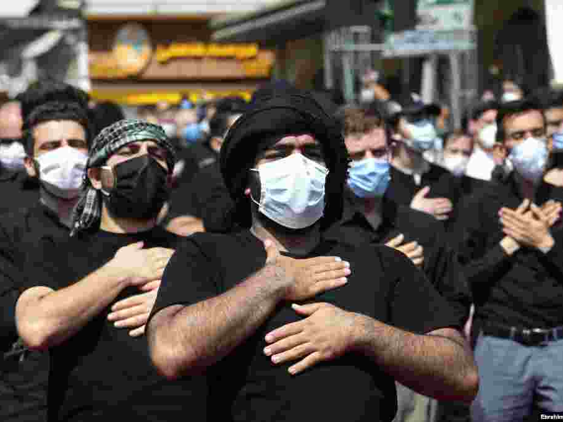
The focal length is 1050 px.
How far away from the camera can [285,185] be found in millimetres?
3115

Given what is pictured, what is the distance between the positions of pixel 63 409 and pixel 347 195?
2.24 meters

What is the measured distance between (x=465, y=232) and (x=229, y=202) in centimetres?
164

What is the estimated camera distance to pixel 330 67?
13459mm

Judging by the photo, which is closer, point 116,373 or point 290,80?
point 116,373

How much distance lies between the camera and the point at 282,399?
2859mm

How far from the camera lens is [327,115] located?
3.28 m

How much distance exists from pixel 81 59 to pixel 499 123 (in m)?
30.5

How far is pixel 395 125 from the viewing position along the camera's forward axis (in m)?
8.09

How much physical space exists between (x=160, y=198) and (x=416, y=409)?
220 centimetres

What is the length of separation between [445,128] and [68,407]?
33.7ft

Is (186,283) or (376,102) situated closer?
(186,283)

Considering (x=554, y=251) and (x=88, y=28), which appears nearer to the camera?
(x=554, y=251)

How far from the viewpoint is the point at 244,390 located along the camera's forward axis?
9.55ft

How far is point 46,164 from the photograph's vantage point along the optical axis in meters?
4.81

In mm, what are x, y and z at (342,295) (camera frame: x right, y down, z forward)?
(176, 243, 3005)

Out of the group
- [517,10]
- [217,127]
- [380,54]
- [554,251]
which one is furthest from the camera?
[517,10]

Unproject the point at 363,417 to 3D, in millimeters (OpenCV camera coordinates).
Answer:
(226, 573, 2903)

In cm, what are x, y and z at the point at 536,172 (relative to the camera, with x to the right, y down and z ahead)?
(145, -22, 596)

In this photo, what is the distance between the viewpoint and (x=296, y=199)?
3111 mm

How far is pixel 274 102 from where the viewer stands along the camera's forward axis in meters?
3.16

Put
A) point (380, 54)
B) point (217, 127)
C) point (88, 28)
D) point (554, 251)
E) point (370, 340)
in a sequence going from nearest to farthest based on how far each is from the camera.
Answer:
1. point (370, 340)
2. point (554, 251)
3. point (217, 127)
4. point (380, 54)
5. point (88, 28)

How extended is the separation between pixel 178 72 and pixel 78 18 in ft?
12.7
